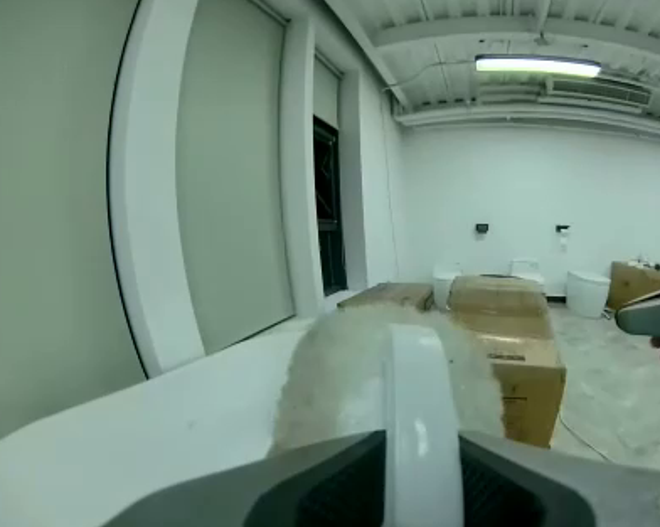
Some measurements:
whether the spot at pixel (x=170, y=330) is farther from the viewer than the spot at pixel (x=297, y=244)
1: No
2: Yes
1: No

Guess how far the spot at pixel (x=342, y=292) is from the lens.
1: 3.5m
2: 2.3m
2: 2.3m

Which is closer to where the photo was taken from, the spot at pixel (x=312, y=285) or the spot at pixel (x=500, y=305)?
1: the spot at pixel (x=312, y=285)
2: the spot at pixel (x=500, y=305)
2: the spot at pixel (x=500, y=305)

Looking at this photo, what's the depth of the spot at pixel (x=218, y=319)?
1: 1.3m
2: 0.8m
1: 1.3m

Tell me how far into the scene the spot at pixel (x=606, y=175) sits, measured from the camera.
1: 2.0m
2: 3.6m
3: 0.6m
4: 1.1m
1: 2.0m

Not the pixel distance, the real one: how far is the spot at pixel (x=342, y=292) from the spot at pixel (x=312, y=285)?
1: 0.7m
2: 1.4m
1: 0.7m

